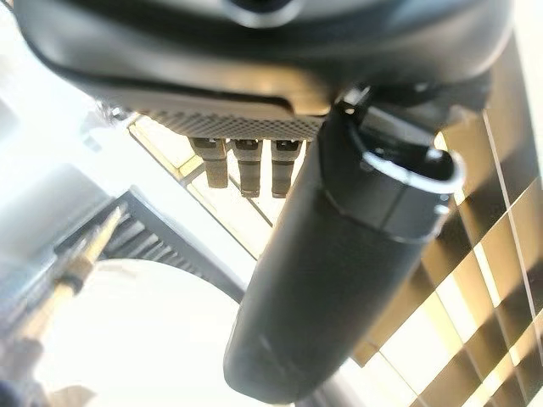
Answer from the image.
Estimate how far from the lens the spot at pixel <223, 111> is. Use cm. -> 6.1
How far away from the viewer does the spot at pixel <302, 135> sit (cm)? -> 7.9
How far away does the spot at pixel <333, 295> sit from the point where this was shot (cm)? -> 5.9
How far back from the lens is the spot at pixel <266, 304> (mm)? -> 65
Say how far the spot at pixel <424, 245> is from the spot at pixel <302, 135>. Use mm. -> 46
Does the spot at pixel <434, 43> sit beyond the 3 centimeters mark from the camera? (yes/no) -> yes
